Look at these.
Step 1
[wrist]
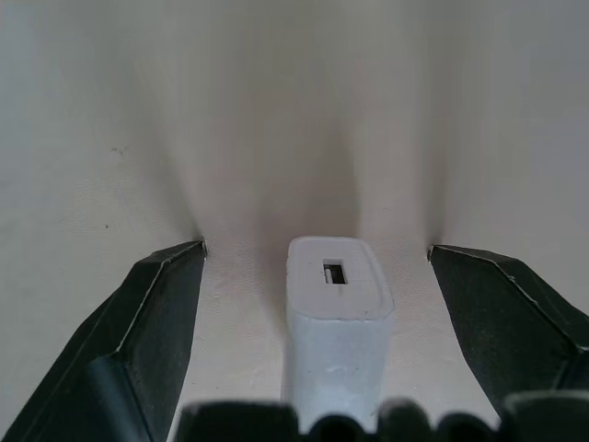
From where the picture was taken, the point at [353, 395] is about 81 millimeters away.
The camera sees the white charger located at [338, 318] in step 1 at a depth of 74 millimeters.
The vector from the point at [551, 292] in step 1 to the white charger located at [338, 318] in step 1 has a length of 40 millimeters.
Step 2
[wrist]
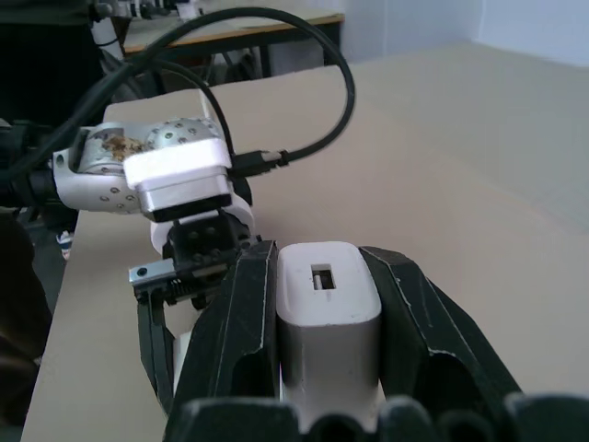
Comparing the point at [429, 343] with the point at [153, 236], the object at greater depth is the point at [153, 236].
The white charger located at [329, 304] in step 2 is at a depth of 76 millimeters.
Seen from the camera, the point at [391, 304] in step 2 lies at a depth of 71 millimeters.
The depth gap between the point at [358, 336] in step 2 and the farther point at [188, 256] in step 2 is 133 millimeters.
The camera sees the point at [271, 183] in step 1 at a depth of 97 millimeters.
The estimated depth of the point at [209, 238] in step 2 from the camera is 212 millimeters.
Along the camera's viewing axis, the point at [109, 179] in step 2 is 254 millimeters out.
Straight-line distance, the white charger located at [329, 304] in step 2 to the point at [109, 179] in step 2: 228 millimeters.
